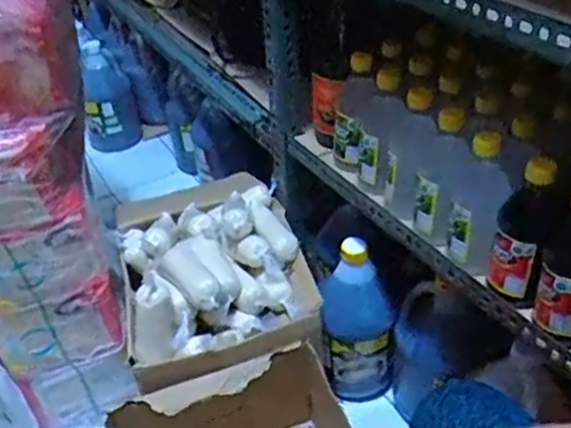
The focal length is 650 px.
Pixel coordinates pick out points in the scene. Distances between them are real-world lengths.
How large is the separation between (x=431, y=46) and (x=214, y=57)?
26.03 inches

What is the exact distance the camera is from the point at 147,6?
5.292 ft

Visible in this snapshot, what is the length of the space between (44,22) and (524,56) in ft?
1.97

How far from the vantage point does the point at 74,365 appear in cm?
99.7

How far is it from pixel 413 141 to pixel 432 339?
0.30m

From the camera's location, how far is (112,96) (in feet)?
5.80

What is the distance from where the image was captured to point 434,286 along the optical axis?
2.992ft

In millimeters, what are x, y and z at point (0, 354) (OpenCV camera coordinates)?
(-424, 209, 958)

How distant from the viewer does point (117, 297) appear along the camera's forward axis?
1.06 m

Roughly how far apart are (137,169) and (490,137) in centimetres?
133.2

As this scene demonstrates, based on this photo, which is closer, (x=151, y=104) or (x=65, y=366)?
(x=65, y=366)

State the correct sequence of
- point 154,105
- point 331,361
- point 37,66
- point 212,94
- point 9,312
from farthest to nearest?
point 154,105
point 212,94
point 331,361
point 9,312
point 37,66

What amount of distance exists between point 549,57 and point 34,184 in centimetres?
62.8

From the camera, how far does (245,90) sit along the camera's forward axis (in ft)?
4.00

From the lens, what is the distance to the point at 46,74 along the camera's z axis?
33.89 inches

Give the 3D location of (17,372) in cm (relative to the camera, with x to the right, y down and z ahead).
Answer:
(-40.8, 24.1, 98.1)

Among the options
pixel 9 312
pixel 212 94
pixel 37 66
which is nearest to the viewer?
pixel 37 66

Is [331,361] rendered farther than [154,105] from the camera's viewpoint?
No

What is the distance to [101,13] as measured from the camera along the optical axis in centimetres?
188.2

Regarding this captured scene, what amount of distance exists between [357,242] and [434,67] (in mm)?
291

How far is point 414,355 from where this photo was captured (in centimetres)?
94.5

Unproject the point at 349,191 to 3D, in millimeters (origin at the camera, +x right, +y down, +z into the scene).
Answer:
(92, -32, 929)

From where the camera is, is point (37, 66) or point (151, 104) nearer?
point (37, 66)
